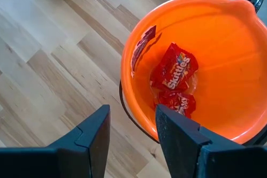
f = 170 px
Before approaching the orange bucket at (244, 55), how far must I move horizontally and vertically to be lined up? Answer in cm.

14 cm right and 1 cm up in the tool frame.

How much farther forward along the tool axis is the orange bucket at (244, 55) than the fingertips? Answer in cm.

Approx. 11 cm.

